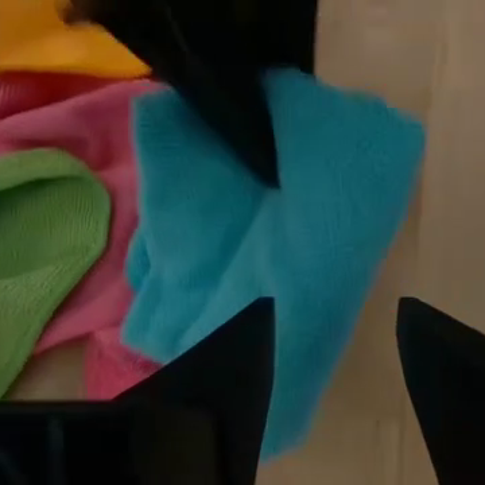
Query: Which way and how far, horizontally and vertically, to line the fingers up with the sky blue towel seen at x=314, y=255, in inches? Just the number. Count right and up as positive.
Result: (-0.3, 0.3)
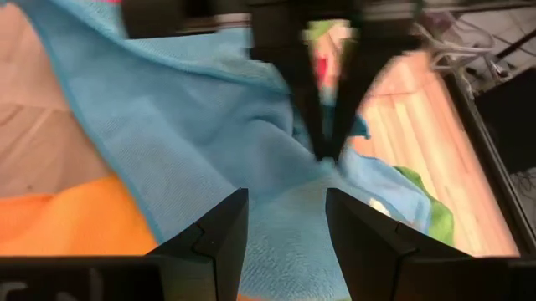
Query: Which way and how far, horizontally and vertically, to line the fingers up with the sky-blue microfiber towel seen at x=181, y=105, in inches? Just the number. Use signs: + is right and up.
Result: (-3.0, 0.6)
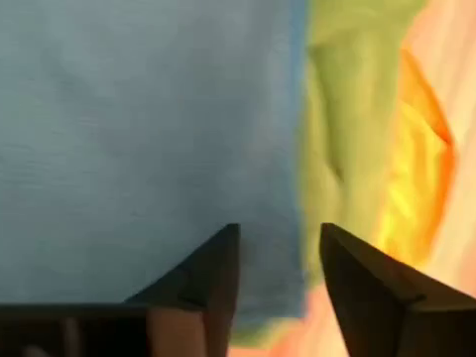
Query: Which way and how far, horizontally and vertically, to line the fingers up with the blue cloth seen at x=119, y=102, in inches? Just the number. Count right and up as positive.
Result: (-2.4, 1.6)
